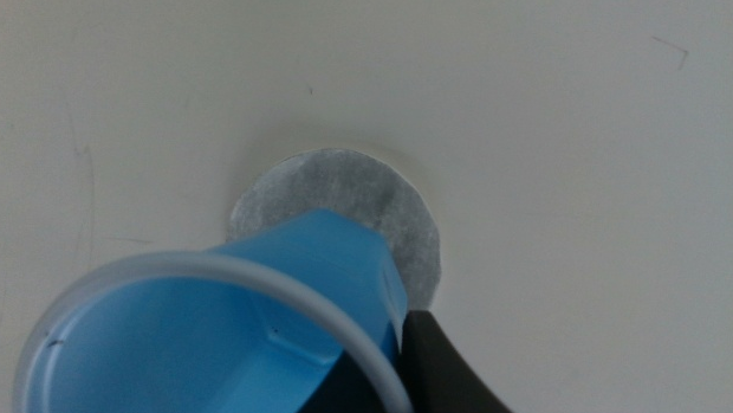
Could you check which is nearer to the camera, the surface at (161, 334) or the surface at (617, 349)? the surface at (161, 334)
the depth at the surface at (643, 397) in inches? 8.4 in
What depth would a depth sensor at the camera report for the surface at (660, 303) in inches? 8.1 in
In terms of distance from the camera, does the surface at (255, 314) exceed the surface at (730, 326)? no
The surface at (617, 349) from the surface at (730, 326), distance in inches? 1.7 in
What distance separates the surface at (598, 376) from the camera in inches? 8.4 in
